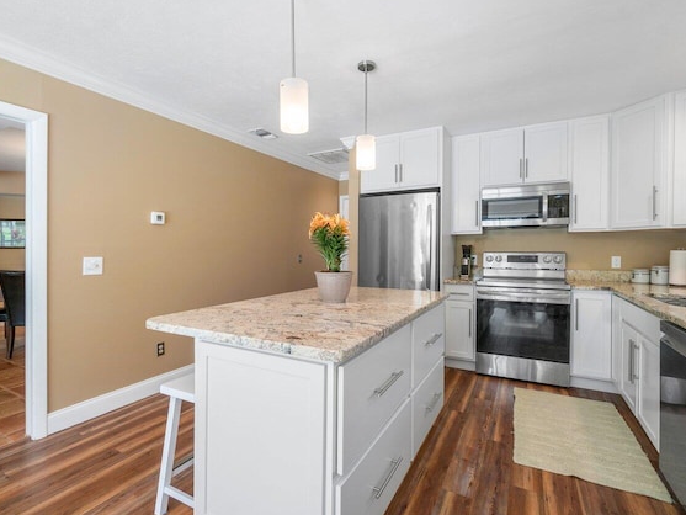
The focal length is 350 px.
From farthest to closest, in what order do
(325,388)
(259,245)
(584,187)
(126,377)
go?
(259,245) > (584,187) > (126,377) > (325,388)

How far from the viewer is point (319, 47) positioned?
213 cm

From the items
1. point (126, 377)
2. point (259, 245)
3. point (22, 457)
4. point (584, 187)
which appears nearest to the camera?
point (22, 457)

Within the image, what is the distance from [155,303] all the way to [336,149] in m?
2.55

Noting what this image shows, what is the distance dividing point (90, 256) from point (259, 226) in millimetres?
1730

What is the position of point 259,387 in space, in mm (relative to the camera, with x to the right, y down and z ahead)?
(-292, 451, 1230)

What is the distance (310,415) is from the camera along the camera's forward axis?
1130 millimetres

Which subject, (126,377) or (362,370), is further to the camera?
(126,377)

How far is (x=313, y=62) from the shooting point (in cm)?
229

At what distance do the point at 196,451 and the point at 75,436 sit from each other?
150 centimetres

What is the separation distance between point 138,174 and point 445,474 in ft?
9.73

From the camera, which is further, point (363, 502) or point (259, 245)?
point (259, 245)

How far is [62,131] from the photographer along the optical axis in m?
2.33

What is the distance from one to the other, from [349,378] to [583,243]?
339 centimetres

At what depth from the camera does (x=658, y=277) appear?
3.01 meters

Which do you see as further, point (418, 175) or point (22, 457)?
point (418, 175)

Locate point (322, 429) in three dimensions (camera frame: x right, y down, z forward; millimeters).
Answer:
(-66, 537, 1109)

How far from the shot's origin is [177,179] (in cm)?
309

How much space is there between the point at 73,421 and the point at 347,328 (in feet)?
7.56

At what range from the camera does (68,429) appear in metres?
2.35

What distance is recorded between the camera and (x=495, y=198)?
3509 millimetres

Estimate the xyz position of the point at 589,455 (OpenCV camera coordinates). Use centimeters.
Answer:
(145, 116, 210)

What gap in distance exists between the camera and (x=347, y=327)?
134 cm
